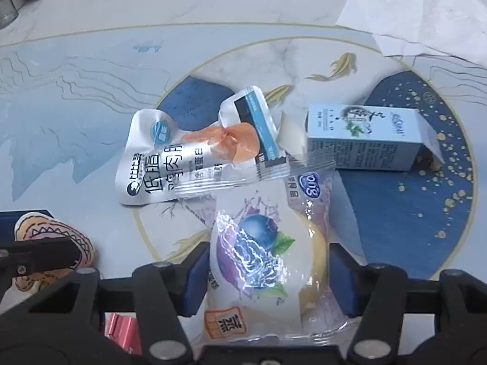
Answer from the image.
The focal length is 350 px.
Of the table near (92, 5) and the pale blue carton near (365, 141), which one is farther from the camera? The table.
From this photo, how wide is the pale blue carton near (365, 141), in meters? 0.040 meters.
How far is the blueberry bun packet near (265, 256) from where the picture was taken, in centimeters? 13.0 centimeters.
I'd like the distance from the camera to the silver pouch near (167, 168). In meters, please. 0.218 meters.
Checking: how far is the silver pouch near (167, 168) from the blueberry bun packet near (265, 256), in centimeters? 11.4 centimeters.
